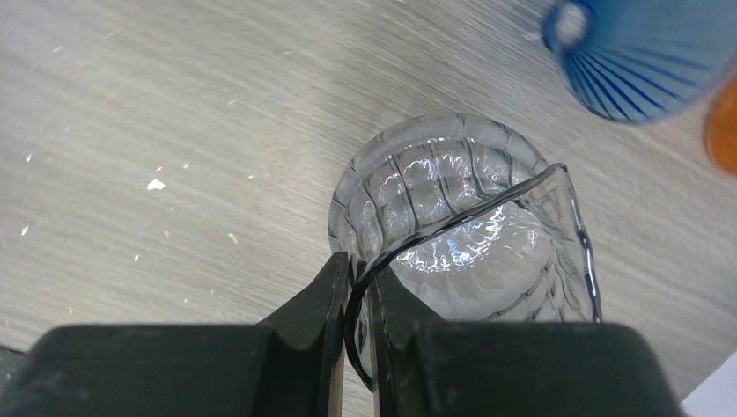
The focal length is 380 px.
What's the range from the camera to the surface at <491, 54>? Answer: About 24.6 centimetres.
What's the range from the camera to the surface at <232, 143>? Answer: About 25.8 centimetres.
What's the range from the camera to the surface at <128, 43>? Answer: About 23.2 centimetres.
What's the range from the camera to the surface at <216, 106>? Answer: About 24.9 centimetres.
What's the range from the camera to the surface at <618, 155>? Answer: About 27.5 centimetres.
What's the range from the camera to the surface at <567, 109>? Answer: About 26.1 centimetres.
